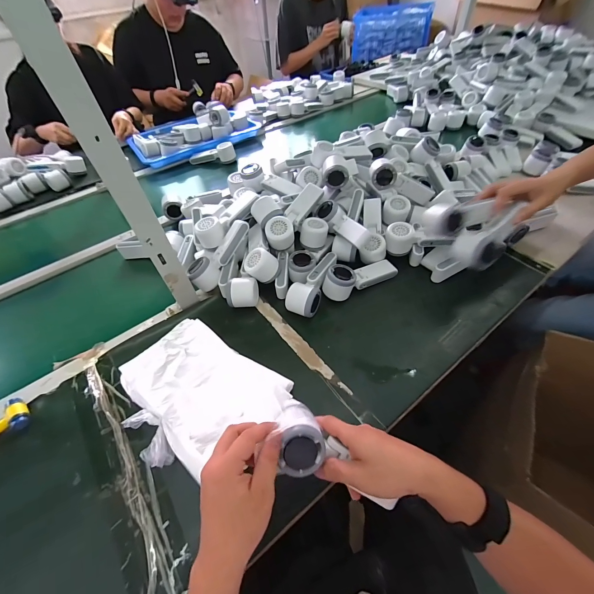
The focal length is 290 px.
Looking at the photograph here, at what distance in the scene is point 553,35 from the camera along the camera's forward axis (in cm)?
115.5

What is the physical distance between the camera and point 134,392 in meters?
0.442

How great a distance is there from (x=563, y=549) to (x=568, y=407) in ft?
2.613

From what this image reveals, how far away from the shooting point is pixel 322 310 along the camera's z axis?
0.581 meters

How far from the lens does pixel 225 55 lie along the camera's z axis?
1.522m

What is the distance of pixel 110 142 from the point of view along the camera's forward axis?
1.200 ft

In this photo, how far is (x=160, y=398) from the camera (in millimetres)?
426

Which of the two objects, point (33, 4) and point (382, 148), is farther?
point (382, 148)

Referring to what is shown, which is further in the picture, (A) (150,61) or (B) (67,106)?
(A) (150,61)

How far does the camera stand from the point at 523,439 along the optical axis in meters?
0.563

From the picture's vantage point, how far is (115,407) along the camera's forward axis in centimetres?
47.7

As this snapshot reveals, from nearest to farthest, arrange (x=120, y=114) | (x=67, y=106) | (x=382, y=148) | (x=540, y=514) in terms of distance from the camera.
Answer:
(x=67, y=106)
(x=540, y=514)
(x=382, y=148)
(x=120, y=114)

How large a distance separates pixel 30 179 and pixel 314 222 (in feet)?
3.260

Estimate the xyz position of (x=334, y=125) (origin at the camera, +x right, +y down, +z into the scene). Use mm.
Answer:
(191, -869, 1477)

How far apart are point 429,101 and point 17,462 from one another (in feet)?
5.174

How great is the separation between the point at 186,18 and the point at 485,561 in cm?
205.5

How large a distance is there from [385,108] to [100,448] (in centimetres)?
169.0

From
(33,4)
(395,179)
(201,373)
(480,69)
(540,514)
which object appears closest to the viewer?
(33,4)

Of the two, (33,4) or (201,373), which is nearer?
(33,4)

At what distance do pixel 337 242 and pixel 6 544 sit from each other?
0.714 metres

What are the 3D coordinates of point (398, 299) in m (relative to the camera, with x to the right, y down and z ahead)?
(0.209, 0.005, 0.596)

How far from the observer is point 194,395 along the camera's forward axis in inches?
16.51

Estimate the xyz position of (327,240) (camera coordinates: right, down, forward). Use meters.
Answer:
(0.068, -0.128, 0.663)
